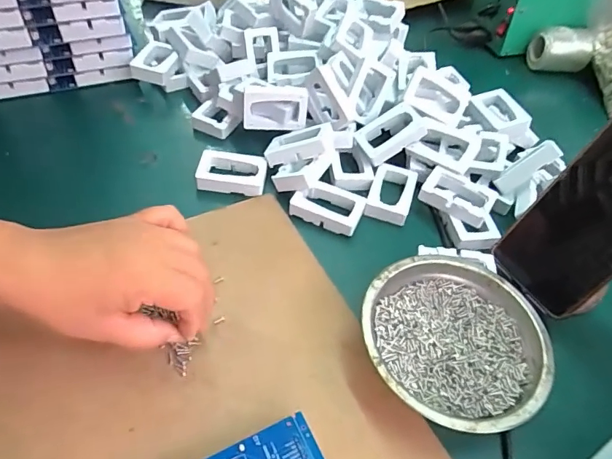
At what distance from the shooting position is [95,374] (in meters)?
0.30

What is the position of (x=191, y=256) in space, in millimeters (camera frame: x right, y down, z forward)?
(-74, 18, 293)

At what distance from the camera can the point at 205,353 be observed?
0.32 metres

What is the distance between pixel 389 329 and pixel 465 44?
495 millimetres

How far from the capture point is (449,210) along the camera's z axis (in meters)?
0.41

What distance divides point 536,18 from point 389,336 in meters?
0.51

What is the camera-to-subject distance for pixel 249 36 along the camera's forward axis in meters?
0.50

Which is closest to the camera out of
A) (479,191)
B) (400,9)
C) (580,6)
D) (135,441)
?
(135,441)

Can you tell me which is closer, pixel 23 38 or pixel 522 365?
pixel 522 365

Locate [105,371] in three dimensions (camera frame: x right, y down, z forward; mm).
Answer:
(-135, 96, 304)

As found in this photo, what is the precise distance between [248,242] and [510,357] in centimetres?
21.7

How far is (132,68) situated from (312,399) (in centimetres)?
38.9

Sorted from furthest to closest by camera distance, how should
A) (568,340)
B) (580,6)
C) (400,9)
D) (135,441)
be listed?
(580,6) > (400,9) > (568,340) > (135,441)

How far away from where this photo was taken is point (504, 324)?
0.33 meters

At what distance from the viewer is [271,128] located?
45.0 cm

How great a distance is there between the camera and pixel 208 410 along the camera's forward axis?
0.960 ft

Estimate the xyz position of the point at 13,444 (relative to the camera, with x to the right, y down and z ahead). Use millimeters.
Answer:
(-175, 128, 269)

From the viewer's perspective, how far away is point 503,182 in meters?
0.43

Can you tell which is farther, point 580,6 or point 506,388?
point 580,6

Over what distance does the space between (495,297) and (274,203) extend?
0.20 metres

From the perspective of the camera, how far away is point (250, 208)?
0.41 m

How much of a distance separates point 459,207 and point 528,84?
12.79 inches

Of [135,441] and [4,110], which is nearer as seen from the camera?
[135,441]
